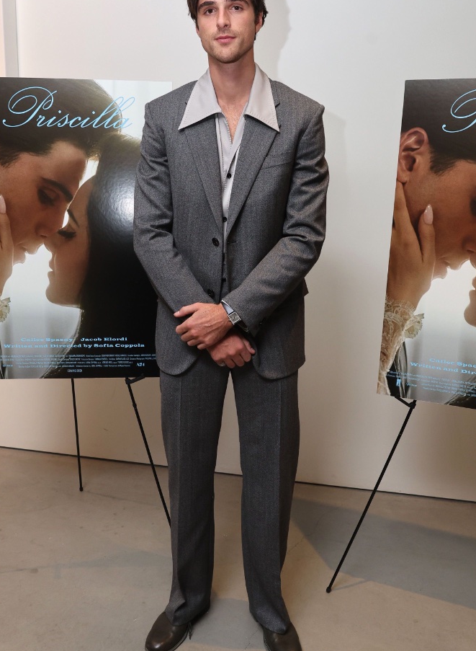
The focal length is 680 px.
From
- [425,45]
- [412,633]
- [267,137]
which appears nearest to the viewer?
[267,137]

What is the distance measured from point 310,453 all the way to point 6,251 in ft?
5.43

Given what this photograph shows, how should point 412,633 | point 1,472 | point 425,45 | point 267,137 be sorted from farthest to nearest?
point 1,472, point 425,45, point 412,633, point 267,137

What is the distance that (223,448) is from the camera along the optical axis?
10.5ft

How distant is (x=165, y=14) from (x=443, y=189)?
1.52 meters

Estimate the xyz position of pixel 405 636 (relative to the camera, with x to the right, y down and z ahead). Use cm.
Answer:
(52, 97, 213)

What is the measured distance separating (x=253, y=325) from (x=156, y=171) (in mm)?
508

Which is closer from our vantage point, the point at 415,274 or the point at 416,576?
the point at 415,274

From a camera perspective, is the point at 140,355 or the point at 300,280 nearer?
the point at 300,280

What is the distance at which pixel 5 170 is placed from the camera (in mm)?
2177

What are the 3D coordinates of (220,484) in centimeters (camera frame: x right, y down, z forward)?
(-8, 73, 313)

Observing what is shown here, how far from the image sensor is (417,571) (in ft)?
8.18

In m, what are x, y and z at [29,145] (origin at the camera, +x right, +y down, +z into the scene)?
(-0.68, -0.58, 2.17)

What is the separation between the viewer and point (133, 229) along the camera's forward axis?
80.9 inches

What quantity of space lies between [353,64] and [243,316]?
57.8 inches

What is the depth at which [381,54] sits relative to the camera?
2.68m

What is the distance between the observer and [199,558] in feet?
6.78

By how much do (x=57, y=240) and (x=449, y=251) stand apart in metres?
1.26

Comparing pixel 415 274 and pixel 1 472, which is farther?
pixel 1 472

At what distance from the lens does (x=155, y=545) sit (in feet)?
8.53

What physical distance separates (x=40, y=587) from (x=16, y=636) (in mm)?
248

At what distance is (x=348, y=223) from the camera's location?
286 cm

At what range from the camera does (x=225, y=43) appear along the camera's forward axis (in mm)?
1745
